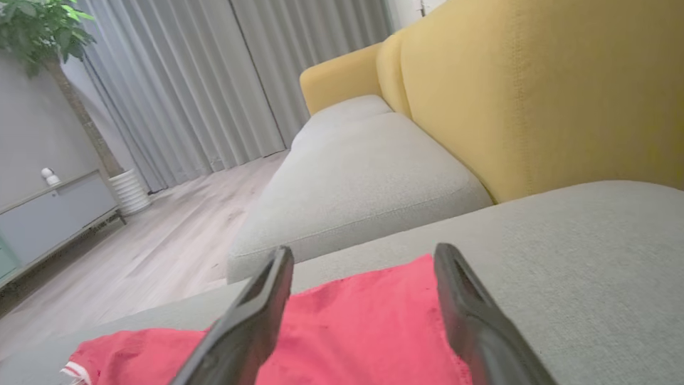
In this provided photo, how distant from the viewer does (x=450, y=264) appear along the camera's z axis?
3.73 inches

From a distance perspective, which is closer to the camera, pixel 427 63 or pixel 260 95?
pixel 427 63

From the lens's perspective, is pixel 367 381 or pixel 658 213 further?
pixel 658 213

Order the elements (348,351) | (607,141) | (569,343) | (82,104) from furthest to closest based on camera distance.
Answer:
(82,104)
(607,141)
(348,351)
(569,343)

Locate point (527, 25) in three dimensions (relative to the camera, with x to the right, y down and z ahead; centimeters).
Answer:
(26.6, -24.0, 51.1)

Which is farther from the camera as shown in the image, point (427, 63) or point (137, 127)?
point (137, 127)

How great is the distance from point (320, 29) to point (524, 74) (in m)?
3.467

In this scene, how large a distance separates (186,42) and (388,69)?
2681 millimetres

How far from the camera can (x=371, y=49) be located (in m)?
2.845

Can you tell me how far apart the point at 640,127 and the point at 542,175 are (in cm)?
16.1

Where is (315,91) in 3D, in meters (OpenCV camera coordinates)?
(-0.211, -0.807, 2.928)

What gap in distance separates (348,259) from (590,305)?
0.896ft

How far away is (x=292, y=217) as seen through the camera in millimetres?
743

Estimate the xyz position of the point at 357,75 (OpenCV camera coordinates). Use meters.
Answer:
(0.124, -0.909, 2.847)

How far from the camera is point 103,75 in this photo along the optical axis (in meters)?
3.782

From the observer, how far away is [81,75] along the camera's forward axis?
12.006 feet

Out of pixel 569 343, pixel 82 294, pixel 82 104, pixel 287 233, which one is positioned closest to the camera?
pixel 569 343

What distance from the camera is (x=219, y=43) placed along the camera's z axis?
12.078ft

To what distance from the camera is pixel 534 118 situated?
0.543 metres

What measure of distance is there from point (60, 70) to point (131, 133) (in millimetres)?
973

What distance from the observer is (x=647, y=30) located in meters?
0.486

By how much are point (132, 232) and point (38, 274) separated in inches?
25.34

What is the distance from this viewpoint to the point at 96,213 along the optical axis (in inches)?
109.09
